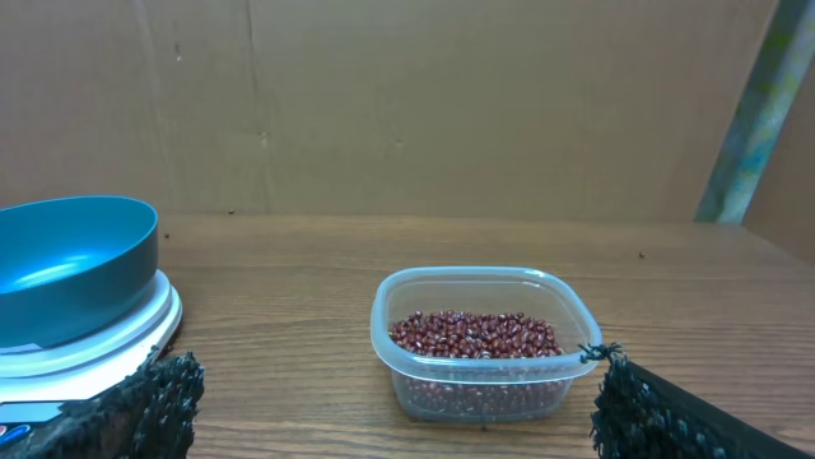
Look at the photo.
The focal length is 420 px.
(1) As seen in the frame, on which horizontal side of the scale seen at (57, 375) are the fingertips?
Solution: Right.
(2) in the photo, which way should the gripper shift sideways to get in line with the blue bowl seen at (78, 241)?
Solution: Left.
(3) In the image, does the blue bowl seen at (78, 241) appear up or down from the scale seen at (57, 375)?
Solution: Up.
